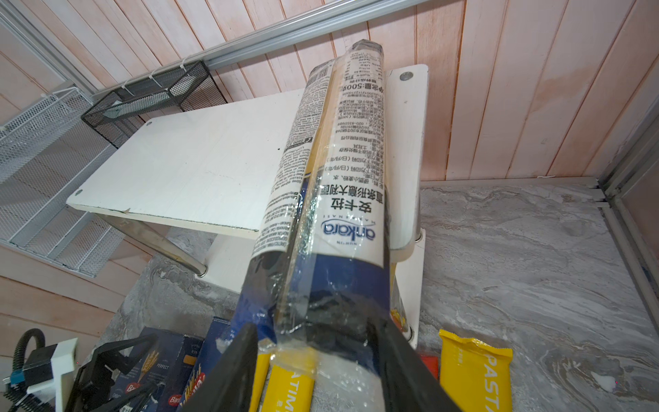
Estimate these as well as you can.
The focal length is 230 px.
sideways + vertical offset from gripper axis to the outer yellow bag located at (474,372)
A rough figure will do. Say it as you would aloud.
Two hundred thirty-two millimetres to the right; two hundred sixty millimetres down
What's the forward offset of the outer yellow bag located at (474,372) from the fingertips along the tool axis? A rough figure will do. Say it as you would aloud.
One hundred twenty-four millimetres
